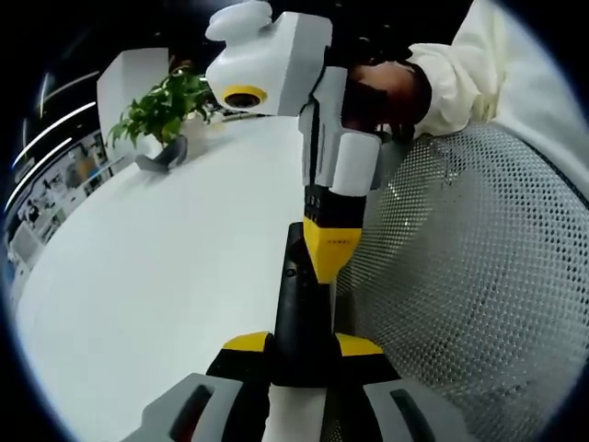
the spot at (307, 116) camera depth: 10.9 centimetres
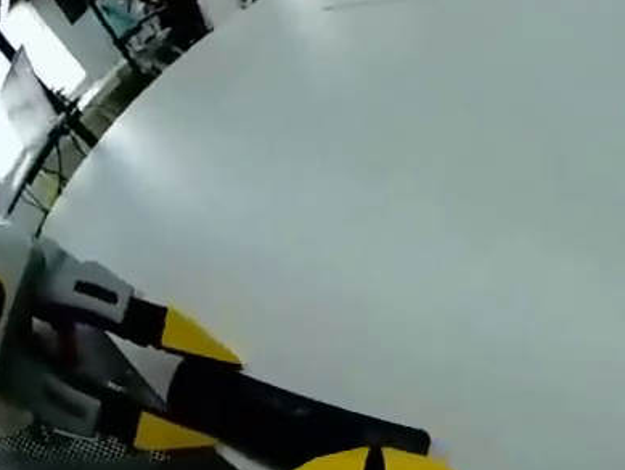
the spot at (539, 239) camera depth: 14.7 centimetres
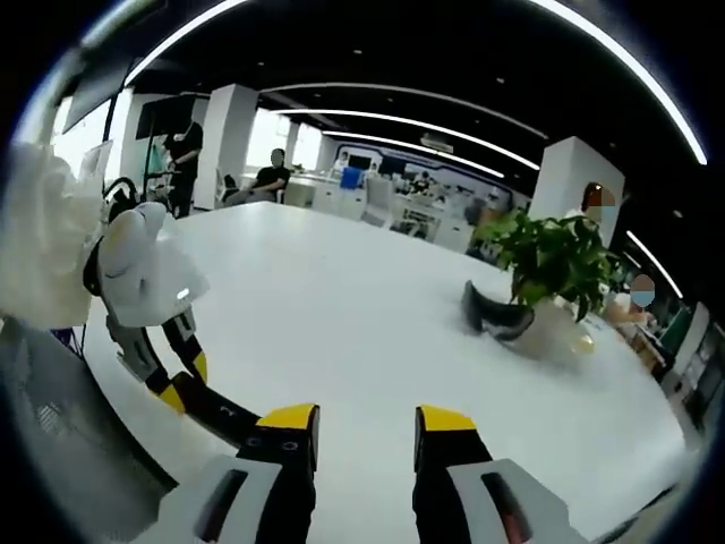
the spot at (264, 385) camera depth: 24.8 centimetres
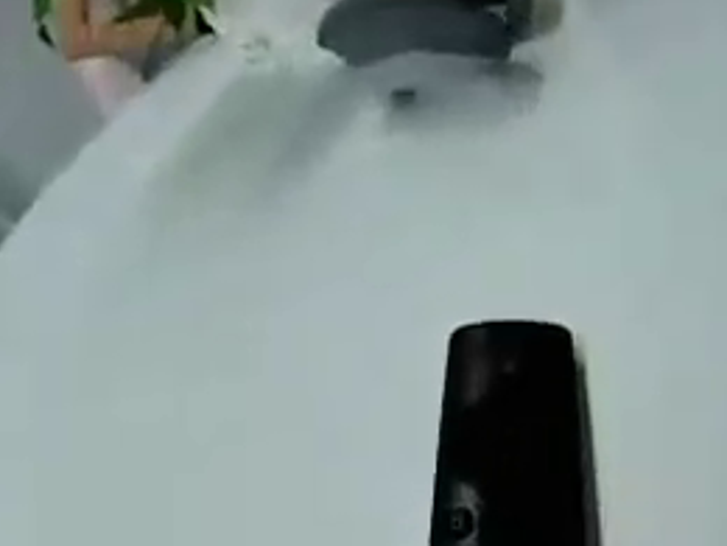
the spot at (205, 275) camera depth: 32.3 centimetres
